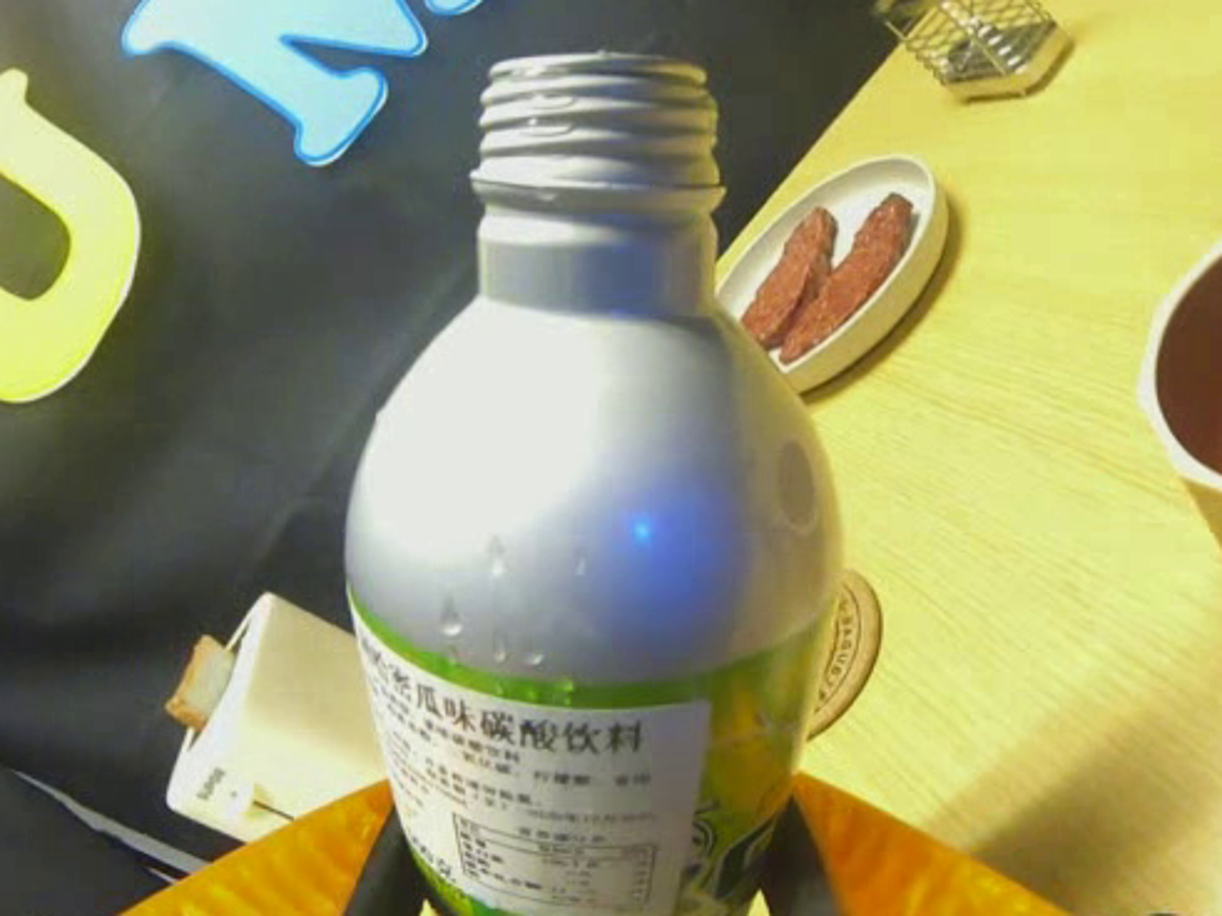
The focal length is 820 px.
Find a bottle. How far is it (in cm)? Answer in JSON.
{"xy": [588, 553], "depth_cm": 7.6}
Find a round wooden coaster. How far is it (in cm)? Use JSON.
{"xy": [854, 640], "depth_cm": 31.9}
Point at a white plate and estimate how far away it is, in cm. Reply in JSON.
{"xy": [887, 175], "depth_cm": 52.6}
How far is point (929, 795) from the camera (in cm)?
24.3
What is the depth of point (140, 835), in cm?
77.1
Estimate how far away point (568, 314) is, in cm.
8.3
